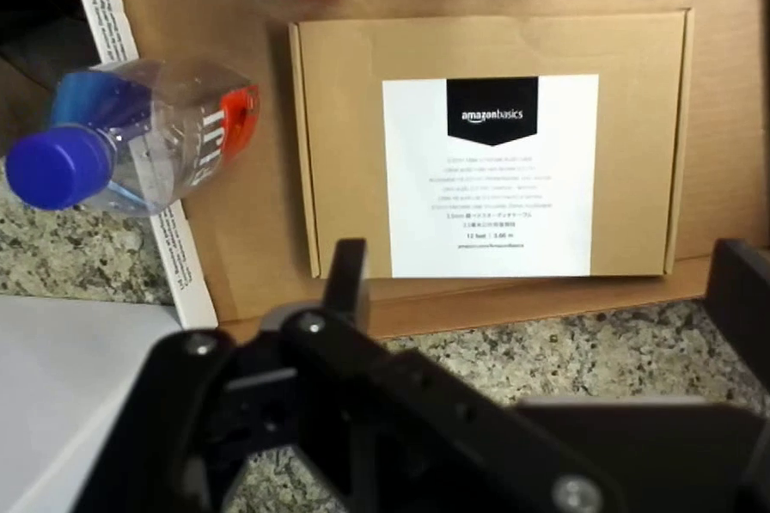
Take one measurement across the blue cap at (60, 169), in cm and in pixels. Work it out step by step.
Actual size ≈ 2.9 cm
Edge pixels: (47, 131), (72, 204)
Size in pixels = √((72 - 47)² + (204 - 131)²) = 77 px
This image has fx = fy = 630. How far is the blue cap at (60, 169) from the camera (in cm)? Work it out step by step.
Distance = focal length × actual size / size in pixels = 630 × 2.9 / 77 = 23.7 cm
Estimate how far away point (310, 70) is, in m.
0.378
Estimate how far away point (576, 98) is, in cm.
37.8
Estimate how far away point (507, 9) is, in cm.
38.8
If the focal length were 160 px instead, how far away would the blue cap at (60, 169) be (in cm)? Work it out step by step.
Distance = focal length × actual size / size in pixels = 160 × 2.9 / 77 = 6.0 cm
